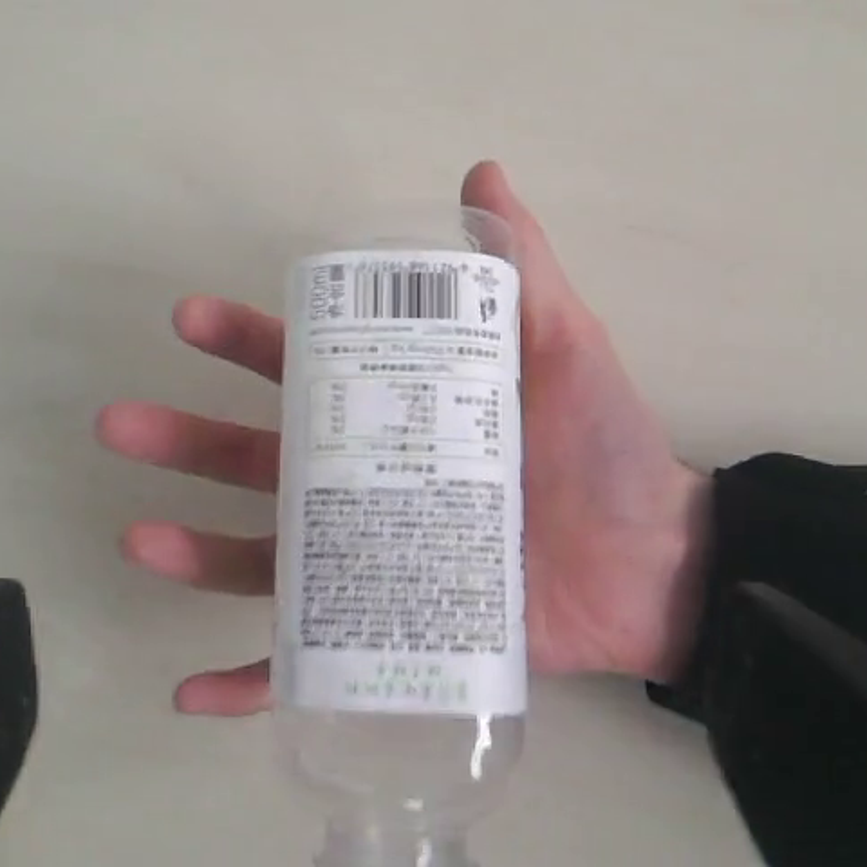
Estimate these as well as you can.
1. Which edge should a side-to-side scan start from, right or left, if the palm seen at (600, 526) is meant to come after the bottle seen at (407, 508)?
Left.
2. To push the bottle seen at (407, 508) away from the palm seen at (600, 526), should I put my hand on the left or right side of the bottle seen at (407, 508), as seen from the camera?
Right.
